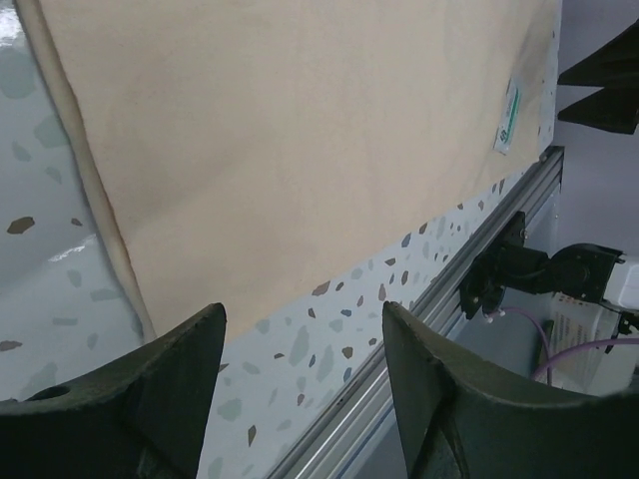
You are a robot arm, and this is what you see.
<question>Camera distance of the point at (572, 56)? Use a full sentence.</question>
<answer>The camera sees the point at (572, 56) at a depth of 60.7 cm.</answer>
<question>What's the depth of the point at (168, 420) in this frame? Use a full sentence.</question>
<answer>The camera sees the point at (168, 420) at a depth of 9.0 cm.</answer>
<question>hey which is further back, the point at (24, 340) or the point at (418, 202)
Use a full sentence.</question>
<answer>Given the point at (24, 340) and the point at (418, 202), the farther one from the lens is the point at (418, 202).</answer>
<question>What depth does the camera see the point at (36, 239) at? Use a full sentence.</question>
<answer>The point at (36, 239) lies at roughly 17.3 cm from the camera.</answer>
<question>How far apart are the point at (168, 420) and the point at (516, 118) in real space, point to point? Use a full sentence.</question>
<answer>In the real scene, the point at (168, 420) and the point at (516, 118) are separated by 56.0 cm, point to point.</answer>
<question>Report the point-to-point distance between the point at (36, 239) and the point at (418, 202). Use a full sentence.</question>
<answer>The distance of the point at (36, 239) from the point at (418, 202) is about 31.3 cm.</answer>
